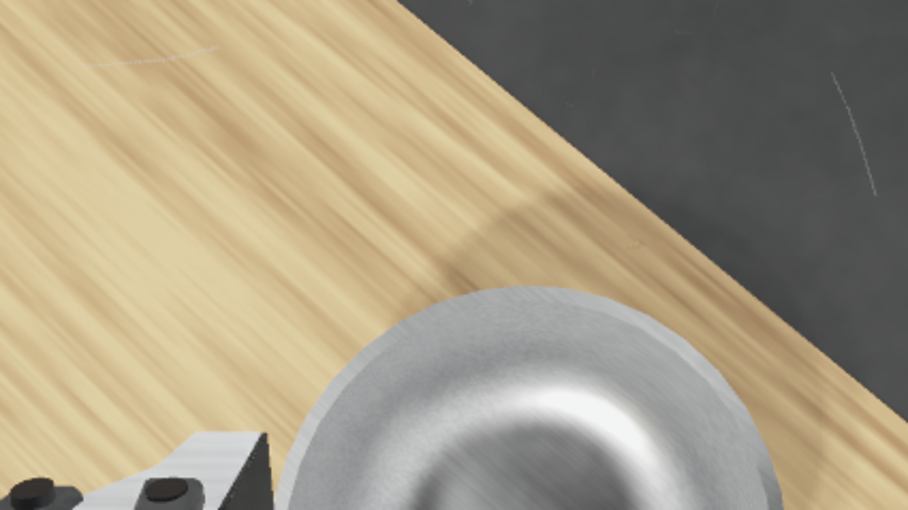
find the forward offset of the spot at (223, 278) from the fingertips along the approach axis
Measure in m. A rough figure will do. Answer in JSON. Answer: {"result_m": 0.11}
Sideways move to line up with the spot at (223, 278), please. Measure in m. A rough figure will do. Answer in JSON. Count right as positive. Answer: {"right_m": -0.09}
